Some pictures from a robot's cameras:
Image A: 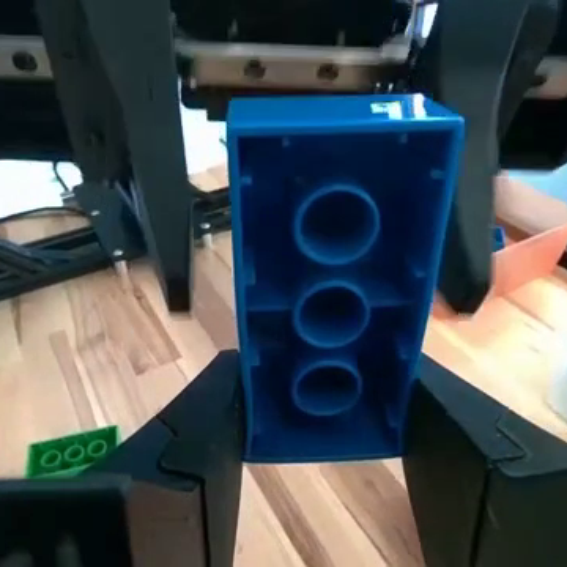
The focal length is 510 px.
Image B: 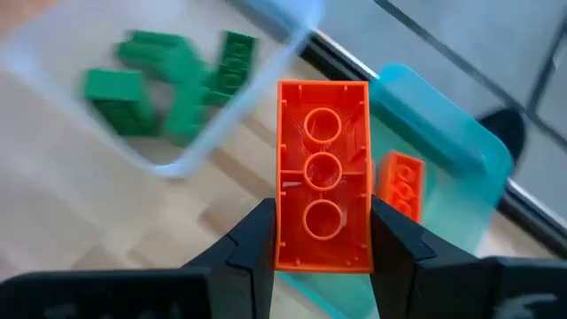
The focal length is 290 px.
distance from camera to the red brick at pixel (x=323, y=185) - 99 mm.
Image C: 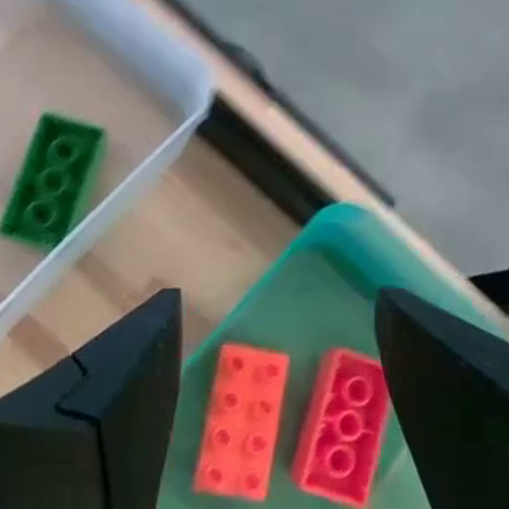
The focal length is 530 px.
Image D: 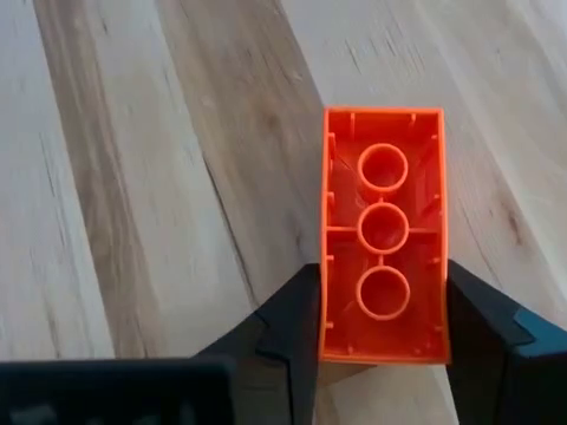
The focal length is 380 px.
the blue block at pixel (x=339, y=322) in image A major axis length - 66 mm.
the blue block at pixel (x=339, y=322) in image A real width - 33 mm.
